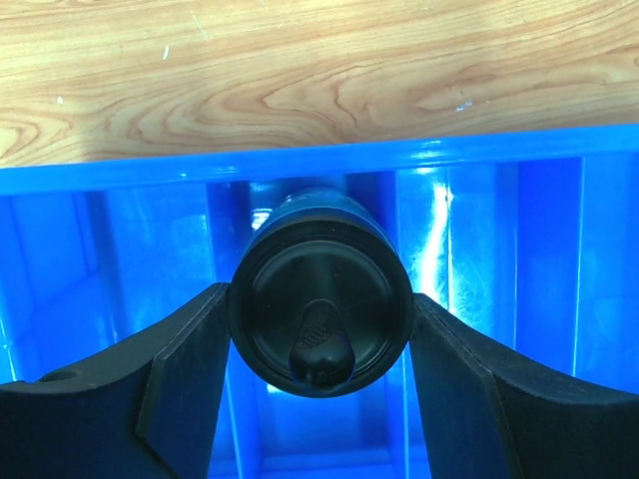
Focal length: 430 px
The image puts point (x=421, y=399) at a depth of 12 cm.
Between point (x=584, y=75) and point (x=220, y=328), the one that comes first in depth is point (x=220, y=328).
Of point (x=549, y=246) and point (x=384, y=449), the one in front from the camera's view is point (x=549, y=246).
